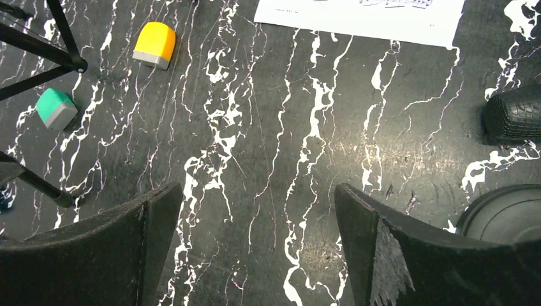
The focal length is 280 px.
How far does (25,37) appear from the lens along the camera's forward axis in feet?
1.03

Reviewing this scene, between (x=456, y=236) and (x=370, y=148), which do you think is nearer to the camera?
(x=456, y=236)

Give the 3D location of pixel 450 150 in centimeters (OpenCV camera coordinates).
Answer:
(16.4, -0.5, 25.1)

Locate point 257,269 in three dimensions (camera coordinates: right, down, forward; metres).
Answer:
(-0.014, 0.121, 0.293)

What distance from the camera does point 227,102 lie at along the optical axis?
1.064ft

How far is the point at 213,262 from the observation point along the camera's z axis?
30.9 centimetres

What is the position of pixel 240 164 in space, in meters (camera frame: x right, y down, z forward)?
(-0.034, 0.010, 0.311)

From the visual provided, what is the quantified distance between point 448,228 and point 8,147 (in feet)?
2.00

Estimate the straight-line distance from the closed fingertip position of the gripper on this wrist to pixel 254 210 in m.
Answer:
0.16

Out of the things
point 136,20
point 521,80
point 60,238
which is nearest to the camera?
point 60,238

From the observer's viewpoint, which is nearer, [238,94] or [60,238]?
[60,238]

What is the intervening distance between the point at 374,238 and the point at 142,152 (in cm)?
32.9

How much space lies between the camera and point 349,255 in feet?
0.40

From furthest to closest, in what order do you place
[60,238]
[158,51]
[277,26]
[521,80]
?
[158,51] > [277,26] > [521,80] > [60,238]

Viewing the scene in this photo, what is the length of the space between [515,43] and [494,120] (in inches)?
3.29

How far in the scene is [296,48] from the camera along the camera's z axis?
1.003 ft

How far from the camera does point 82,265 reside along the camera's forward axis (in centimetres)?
7.0

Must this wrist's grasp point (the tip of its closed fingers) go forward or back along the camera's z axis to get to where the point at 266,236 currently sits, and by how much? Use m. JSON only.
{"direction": "forward", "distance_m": 0.145}

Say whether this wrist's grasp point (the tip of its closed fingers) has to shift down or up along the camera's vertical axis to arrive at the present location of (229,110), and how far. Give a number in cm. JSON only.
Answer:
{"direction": "up", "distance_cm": 7.0}

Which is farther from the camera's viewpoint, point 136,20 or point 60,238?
point 136,20

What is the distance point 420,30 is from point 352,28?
2.56 inches

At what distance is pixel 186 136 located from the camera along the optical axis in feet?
1.10

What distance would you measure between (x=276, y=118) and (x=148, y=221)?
0.700 ft

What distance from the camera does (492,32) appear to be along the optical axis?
0.822ft

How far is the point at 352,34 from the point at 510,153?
0.18 metres

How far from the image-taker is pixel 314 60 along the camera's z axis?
0.30 meters

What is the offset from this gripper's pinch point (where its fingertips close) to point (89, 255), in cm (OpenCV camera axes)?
(-4.1, 0.9, -7.6)
